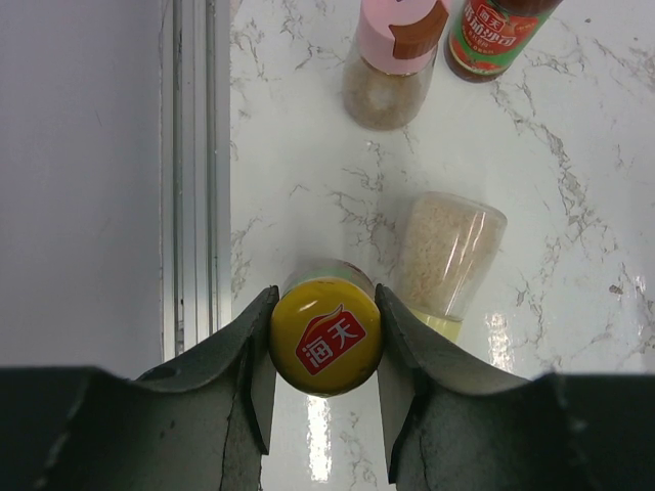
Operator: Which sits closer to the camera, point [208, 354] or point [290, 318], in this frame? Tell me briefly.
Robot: Of point [208, 354] and point [290, 318], nearest the camera position is point [208, 354].
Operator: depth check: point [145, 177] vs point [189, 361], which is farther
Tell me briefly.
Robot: Of point [145, 177] and point [189, 361], the one farther from the camera is point [145, 177].
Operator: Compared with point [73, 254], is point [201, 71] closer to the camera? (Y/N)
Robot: N
